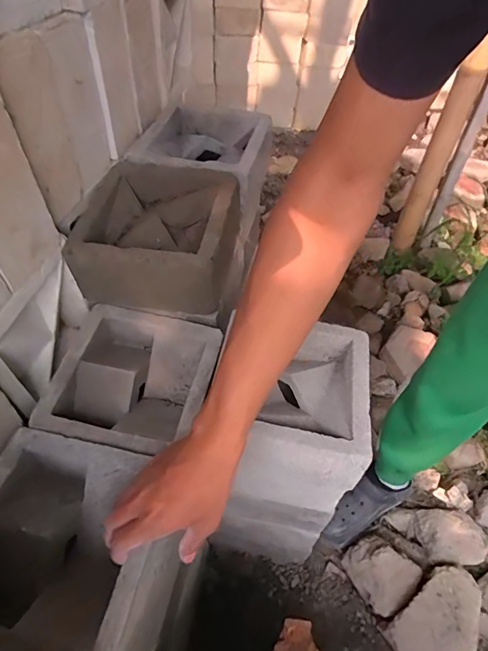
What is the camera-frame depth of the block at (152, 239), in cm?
62.8
